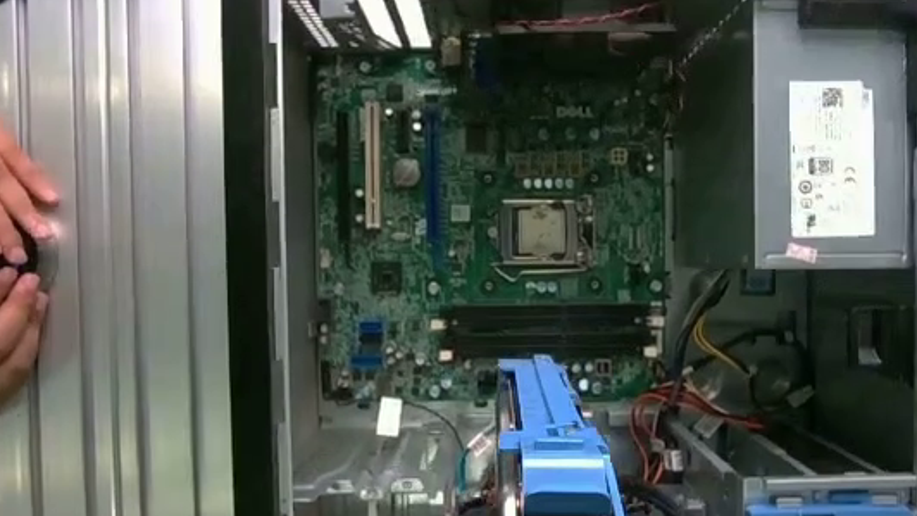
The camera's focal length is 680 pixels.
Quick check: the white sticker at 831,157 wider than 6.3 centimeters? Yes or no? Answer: no
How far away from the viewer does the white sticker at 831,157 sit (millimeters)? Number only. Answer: 341
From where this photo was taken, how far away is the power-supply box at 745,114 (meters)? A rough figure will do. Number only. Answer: 0.35
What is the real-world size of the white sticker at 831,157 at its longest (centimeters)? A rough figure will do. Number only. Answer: 8
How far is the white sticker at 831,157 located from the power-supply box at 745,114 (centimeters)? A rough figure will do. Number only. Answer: 5
